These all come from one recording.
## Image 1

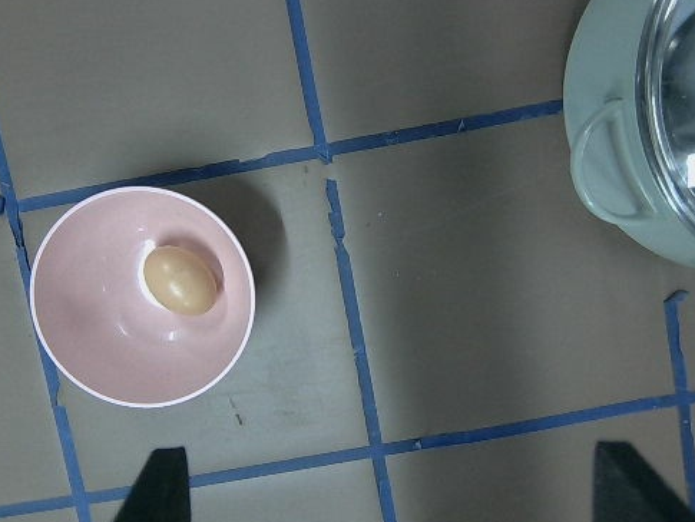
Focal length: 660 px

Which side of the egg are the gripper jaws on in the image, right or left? right
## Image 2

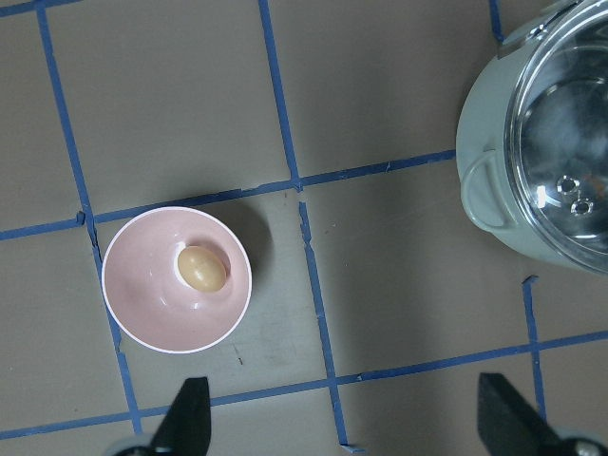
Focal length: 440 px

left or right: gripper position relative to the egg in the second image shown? right
